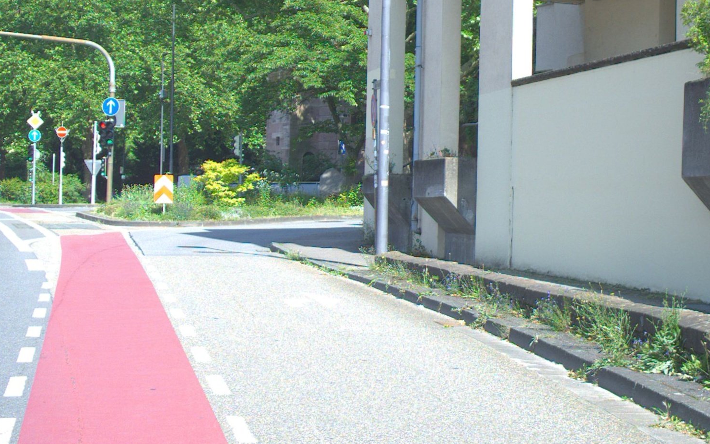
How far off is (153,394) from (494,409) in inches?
94.5

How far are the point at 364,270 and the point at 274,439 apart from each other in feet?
49.8

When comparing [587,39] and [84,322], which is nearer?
[84,322]

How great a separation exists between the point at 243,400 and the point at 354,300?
8663 millimetres

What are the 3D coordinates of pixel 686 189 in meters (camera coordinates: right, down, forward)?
(3.81, -0.37, 18.90)

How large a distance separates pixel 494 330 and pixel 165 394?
5328 mm

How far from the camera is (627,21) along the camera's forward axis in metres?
29.8

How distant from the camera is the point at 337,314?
18015 millimetres

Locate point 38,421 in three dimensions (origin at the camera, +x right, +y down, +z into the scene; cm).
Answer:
(-195, 122, 1017)

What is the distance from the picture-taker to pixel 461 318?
695 inches

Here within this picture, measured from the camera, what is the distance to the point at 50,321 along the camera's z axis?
55.1ft

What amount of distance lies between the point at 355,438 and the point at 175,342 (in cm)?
544

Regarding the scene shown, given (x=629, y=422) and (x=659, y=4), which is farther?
(x=659, y=4)

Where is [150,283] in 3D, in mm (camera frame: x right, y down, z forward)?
(-2728, 816, 21895)

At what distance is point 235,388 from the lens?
462 inches

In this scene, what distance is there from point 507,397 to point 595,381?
1.22 metres

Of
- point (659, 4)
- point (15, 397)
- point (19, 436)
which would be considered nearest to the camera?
point (19, 436)

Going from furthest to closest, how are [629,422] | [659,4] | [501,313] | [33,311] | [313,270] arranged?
[659,4] → [313,270] → [33,311] → [501,313] → [629,422]

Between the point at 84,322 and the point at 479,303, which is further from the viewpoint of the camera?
the point at 479,303

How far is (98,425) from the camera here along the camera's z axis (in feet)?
32.9

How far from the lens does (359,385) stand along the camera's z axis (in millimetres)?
11997

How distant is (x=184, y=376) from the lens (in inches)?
487

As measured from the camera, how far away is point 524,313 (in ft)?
54.0
